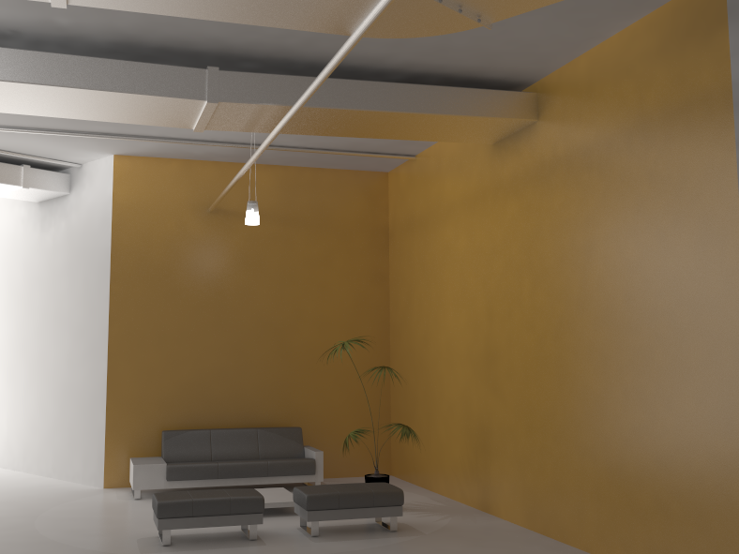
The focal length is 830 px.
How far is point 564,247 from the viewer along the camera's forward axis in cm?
797

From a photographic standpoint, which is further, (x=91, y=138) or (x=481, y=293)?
(x=91, y=138)

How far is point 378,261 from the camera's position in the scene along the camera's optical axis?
12.4m

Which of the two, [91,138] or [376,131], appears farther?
[91,138]

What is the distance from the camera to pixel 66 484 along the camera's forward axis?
37.0ft

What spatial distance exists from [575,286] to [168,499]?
14.0 ft

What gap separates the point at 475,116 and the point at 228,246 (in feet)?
15.7

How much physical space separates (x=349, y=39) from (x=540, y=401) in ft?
14.5

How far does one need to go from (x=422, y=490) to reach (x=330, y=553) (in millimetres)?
3608

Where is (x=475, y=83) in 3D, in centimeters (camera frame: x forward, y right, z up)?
(853, 109, 198)

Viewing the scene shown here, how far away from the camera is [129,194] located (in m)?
11.3

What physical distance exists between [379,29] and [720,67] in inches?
97.3

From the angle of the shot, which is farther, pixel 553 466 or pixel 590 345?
pixel 553 466

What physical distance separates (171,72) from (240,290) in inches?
192

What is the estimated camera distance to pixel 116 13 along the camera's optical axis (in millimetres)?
6620

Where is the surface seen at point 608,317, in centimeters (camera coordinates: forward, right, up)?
(729, 206, -35)

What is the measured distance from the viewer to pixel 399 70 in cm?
810

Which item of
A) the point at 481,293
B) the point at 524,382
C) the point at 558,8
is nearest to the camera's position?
the point at 558,8

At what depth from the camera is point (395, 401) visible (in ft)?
39.8

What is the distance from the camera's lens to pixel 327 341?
12073mm

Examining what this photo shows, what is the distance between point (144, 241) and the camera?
37.2 feet

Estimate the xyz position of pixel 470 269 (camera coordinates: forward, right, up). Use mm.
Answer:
(9874, 1186, 91)

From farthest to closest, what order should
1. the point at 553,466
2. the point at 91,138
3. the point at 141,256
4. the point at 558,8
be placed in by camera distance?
the point at 141,256
the point at 91,138
the point at 553,466
the point at 558,8
